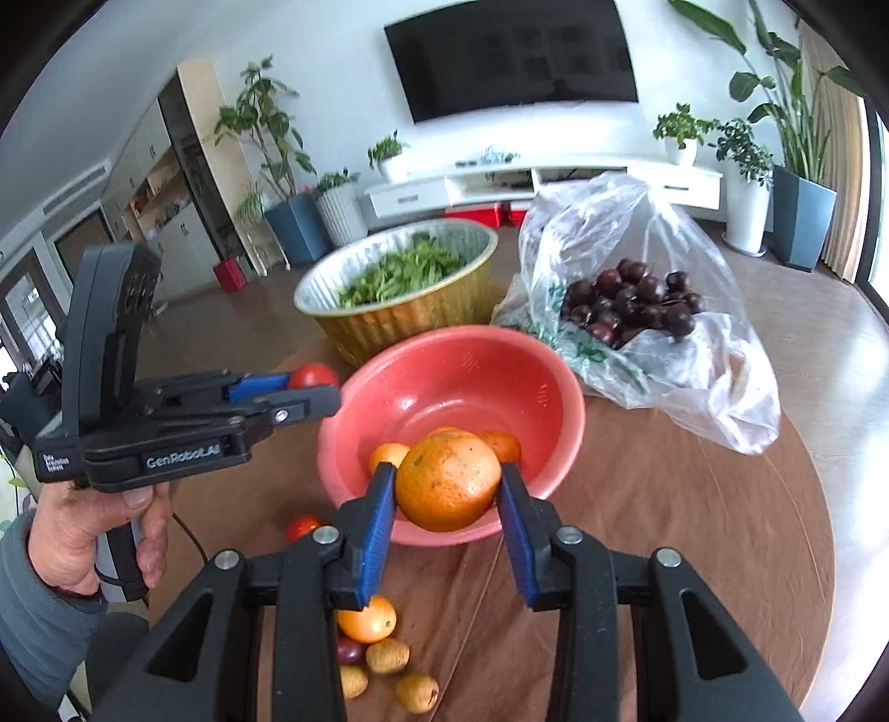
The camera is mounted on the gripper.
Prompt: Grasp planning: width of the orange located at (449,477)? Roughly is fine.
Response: 32 millimeters

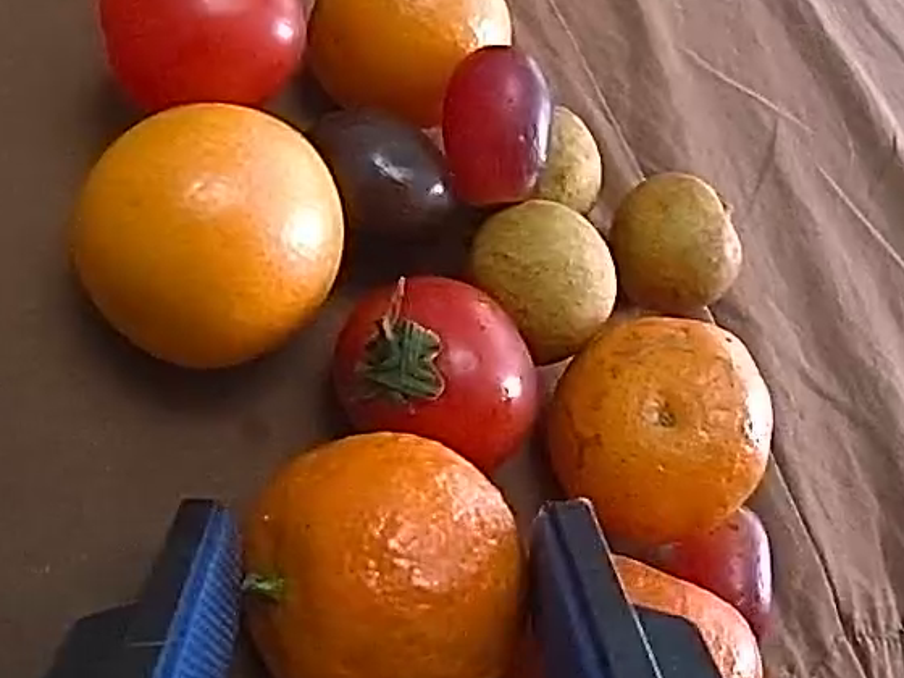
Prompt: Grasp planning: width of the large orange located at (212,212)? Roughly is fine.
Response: 38 millimeters

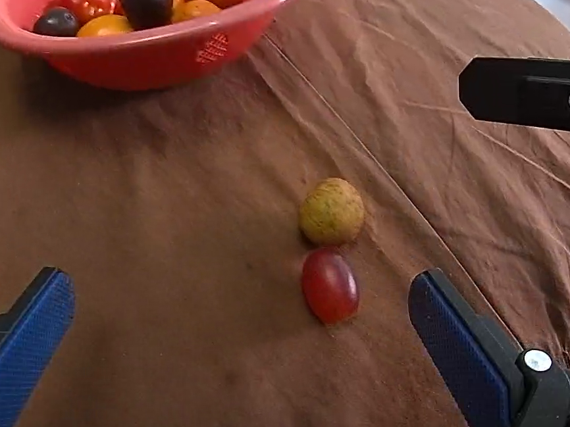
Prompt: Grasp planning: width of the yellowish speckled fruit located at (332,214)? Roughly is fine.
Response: 23 millimeters

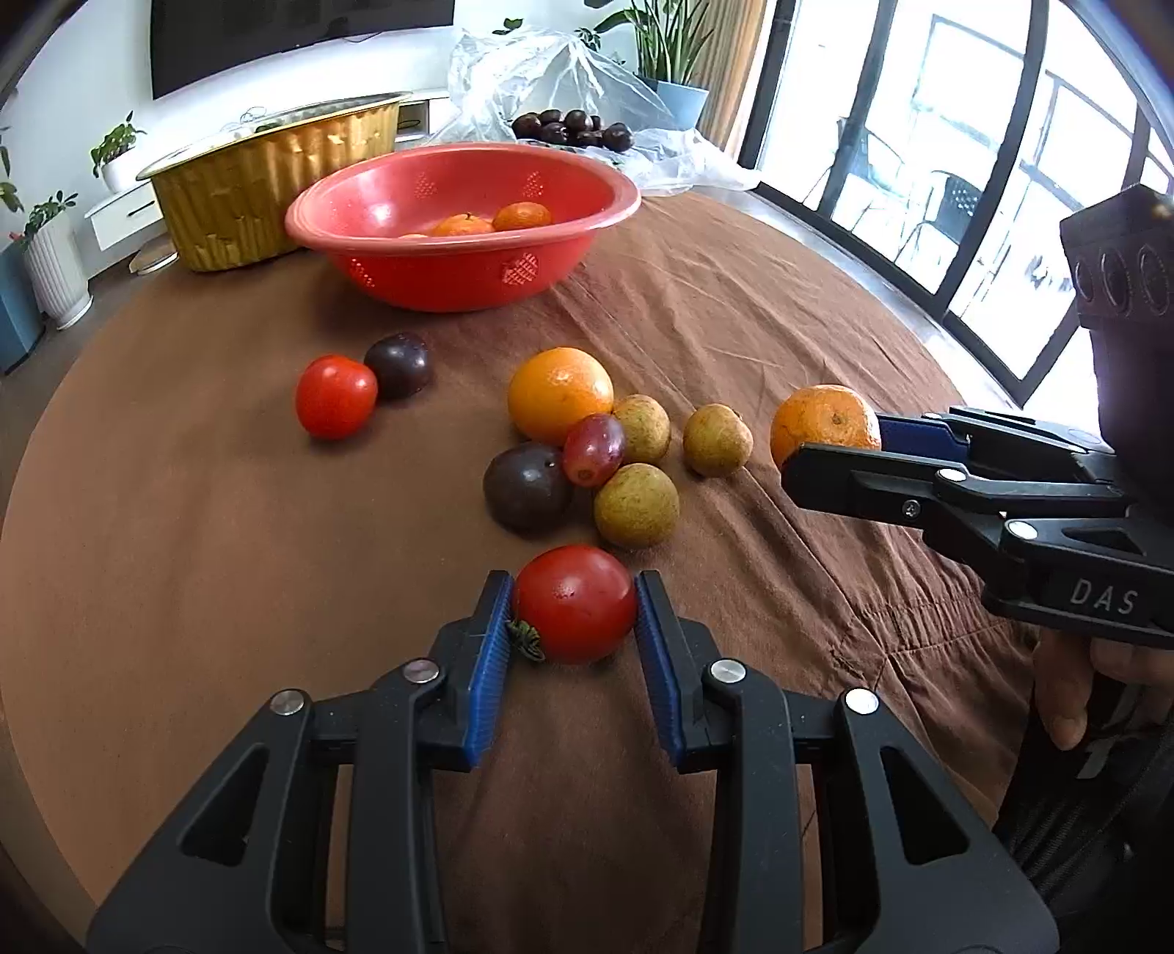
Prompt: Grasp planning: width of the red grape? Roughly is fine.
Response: 19 millimeters

